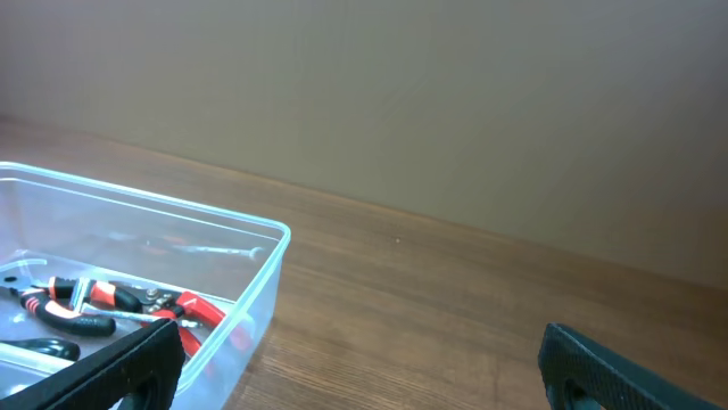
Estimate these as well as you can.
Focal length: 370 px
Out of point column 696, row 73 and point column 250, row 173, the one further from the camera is point column 250, row 173.
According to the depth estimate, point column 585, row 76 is 20.0 inches from the camera.
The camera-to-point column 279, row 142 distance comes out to 25.9 inches.
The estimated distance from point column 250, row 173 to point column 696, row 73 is 27.1 inches.
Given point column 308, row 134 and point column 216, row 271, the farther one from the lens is point column 308, row 134.
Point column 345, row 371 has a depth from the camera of 12.7 inches.
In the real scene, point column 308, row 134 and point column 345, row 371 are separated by 16.5 inches, point to point.
